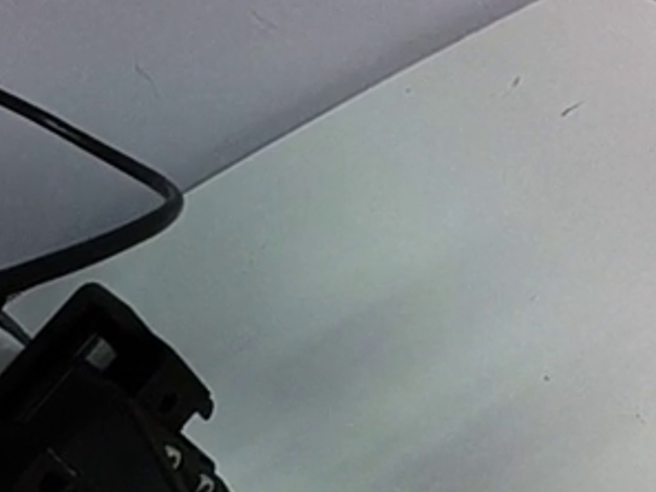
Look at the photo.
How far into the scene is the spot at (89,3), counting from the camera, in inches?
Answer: 22.2 in
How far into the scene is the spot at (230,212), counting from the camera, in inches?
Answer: 25.1 in
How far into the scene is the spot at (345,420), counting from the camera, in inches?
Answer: 18.7 in
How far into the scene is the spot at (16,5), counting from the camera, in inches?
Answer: 21.0 in
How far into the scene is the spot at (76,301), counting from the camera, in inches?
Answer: 7.1 in
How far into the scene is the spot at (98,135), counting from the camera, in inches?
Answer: 24.7 in
